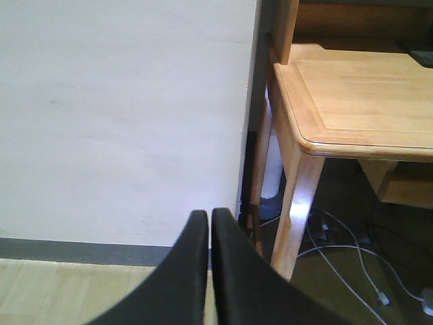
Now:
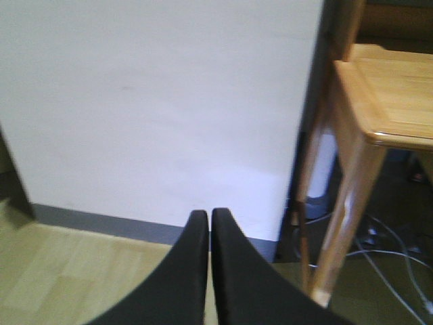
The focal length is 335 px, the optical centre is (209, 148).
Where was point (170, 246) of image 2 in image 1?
[120, 266]
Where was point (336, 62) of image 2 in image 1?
[275, 65]
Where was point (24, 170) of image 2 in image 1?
out of view
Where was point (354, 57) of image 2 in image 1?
[293, 58]
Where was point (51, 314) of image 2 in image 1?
out of view
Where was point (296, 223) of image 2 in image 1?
[252, 226]
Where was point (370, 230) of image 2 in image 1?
[323, 226]
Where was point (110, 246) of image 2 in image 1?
[54, 274]
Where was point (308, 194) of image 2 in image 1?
[261, 196]
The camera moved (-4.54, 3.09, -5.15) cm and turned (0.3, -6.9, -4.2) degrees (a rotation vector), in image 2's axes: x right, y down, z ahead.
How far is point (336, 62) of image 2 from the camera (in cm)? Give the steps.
Same point in image 1: (275, 65)
Lens distortion: small
Corrected for the turn = (275, 65) rotated by (-0.3, 6.9, 4.2) degrees = (324, 71)
Shift in x = 324 - 336 = -12 px
Pixels from centre = 324 - 209 = 115 px
Depth = (focal length × move right - pixels from centre × move ahead) / shift = (335 × (-4.54) - 115 × (-5.15)) / (-12) = (-1520.9 - (-592.25)) / (-12) = -928.65 / (-12) = 77.4 cm
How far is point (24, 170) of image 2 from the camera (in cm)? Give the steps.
Same point in image 1: out of view, so can't triangulate
Depth by eye ≈ 116.0 cm
